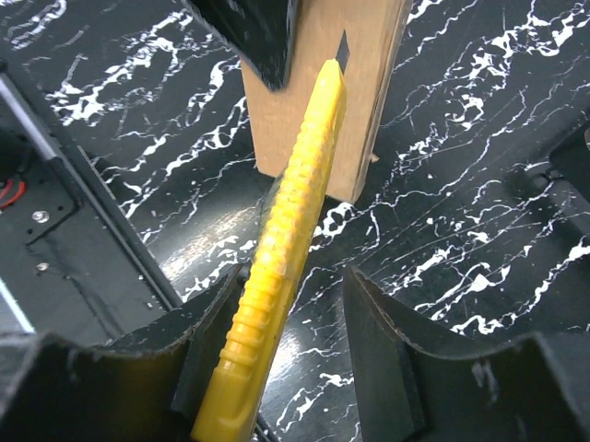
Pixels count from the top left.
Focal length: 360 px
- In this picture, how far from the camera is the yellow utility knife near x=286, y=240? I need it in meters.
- 0.091 meters
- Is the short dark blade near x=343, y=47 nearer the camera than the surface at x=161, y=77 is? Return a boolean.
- True
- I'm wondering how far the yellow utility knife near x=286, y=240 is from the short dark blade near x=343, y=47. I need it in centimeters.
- 15.1 centimeters
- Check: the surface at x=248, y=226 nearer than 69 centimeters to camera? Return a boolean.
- True
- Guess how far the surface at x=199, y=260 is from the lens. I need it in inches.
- 15.1 inches
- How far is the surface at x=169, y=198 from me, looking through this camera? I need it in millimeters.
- 397 millimeters
